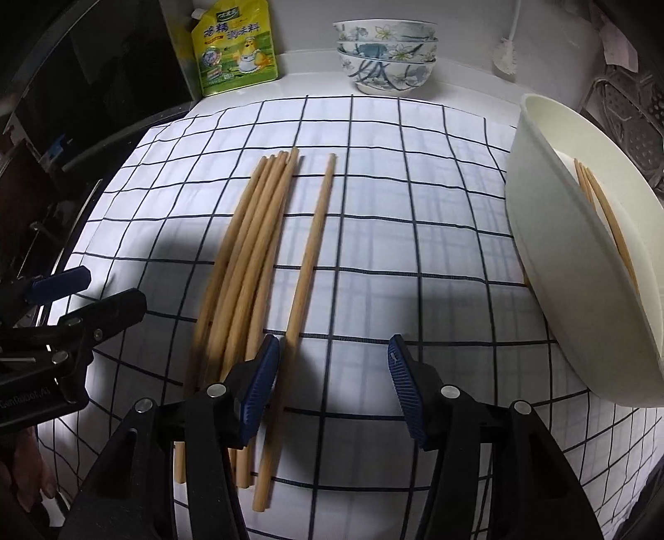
please estimate depth for the spot at pixel <387, 472>
Tell me briefly.
Answer:
About 9.6 cm.
From the camera's point of view, is the spot at pixel <242, 426> or the spot at pixel <380, 361> farther away? Answer in a sentence.
Answer:
The spot at pixel <380, 361>, it's more distant.
Order the spot at pixel <164, 307> and the spot at pixel <389, 381> by distance to the camera: which is closest? Answer in a sentence.
Answer:
The spot at pixel <389, 381> is closer to the camera.
Compute the depth of the spot at pixel <416, 155> in camera coordinates. Answer in a sentence.
Answer:
It's roughly 18.5 cm from the lens.
The spot at pixel <281, 245> is how far from the camera? Tell me briefly.
Answer:
Somewhere near 15.2 cm.
The spot at pixel <281, 245> from the spot at pixel <380, 361>, distance? Tell me briefly.
Answer:
Roughly 8.8 cm in a straight line.
